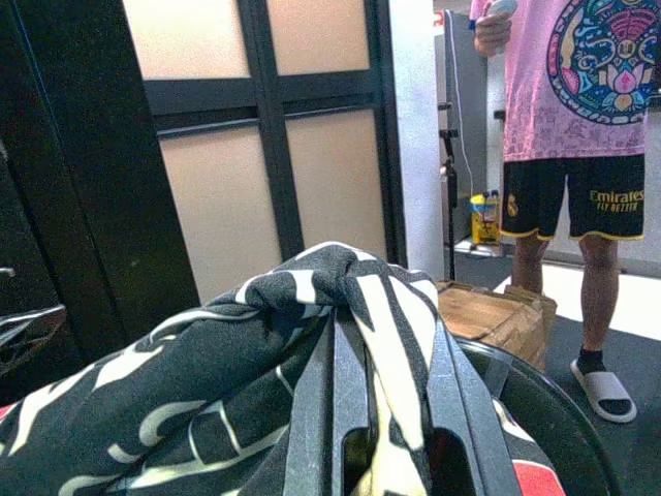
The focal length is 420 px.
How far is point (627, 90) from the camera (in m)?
1.002
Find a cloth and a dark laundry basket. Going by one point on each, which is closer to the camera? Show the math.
Cloth: at (606, 198), depth ≈ 107.8 cm
Dark laundry basket: at (542, 408), depth ≈ 34.0 cm
Comparison: 34.0 < 107.8
Answer: dark laundry basket
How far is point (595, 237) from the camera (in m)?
1.133
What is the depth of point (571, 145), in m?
1.053
